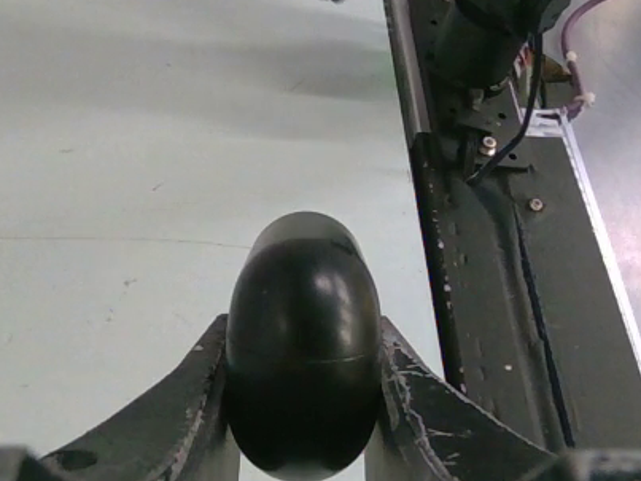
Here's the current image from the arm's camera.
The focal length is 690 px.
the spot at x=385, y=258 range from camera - 17.3 inches.
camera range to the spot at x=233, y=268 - 16.3 inches.
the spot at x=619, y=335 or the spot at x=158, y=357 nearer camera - The spot at x=158, y=357.
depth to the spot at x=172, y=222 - 16.7 inches.
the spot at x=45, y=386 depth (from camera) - 13.8 inches.
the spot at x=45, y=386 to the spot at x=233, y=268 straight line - 4.9 inches.
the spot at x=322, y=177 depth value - 18.3 inches.
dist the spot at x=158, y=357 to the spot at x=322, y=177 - 6.6 inches.
